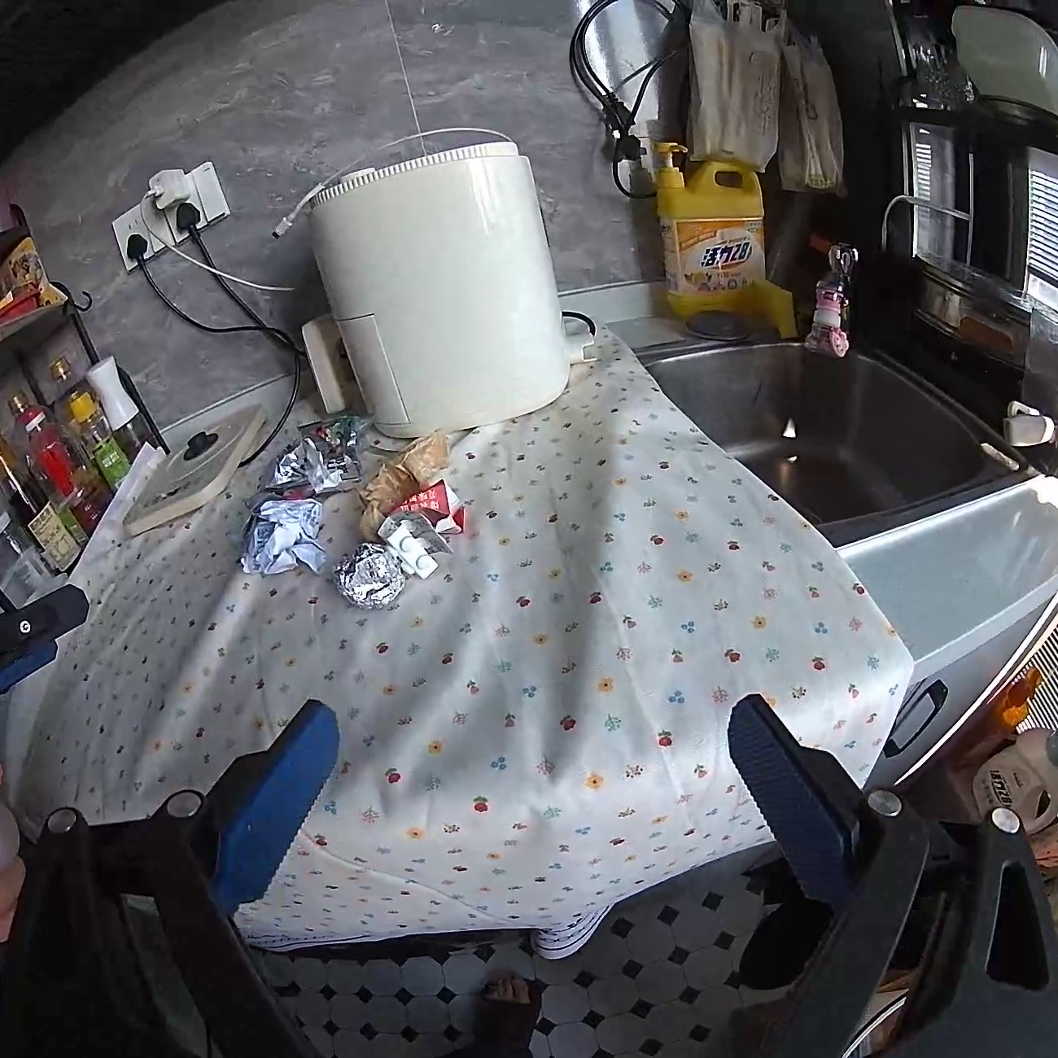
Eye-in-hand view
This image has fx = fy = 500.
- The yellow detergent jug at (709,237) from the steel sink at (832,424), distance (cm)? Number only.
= 28.2
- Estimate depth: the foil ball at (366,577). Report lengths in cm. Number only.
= 29.9
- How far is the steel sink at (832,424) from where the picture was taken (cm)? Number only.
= 53.5
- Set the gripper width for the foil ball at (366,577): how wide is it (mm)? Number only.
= 43
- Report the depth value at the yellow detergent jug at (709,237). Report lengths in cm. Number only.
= 50.1
